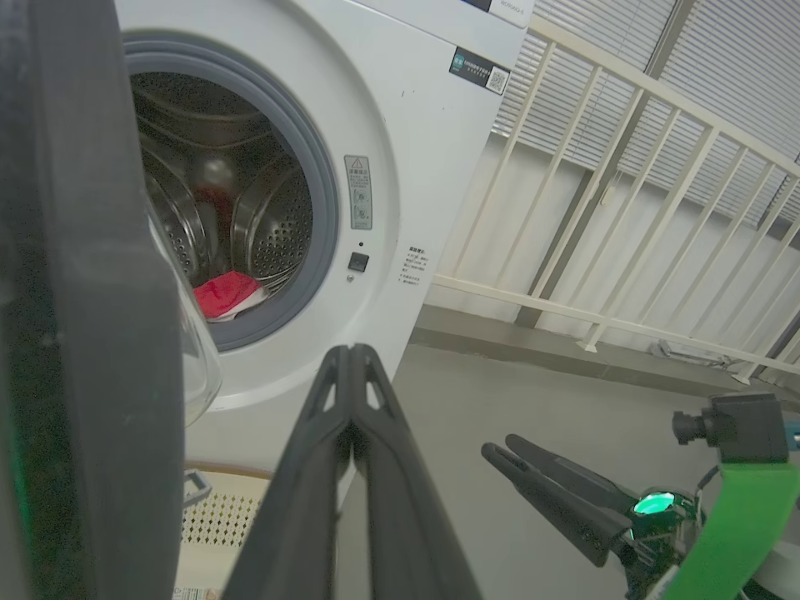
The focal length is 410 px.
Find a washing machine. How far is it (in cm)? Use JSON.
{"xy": [370, 77], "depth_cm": 38.1}
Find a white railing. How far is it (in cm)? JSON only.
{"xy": [759, 302], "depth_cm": 176.3}
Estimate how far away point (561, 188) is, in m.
1.437
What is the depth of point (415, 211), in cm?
44.8
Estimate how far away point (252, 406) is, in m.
0.515
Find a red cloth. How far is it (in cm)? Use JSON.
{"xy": [229, 288], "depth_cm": 52.9}
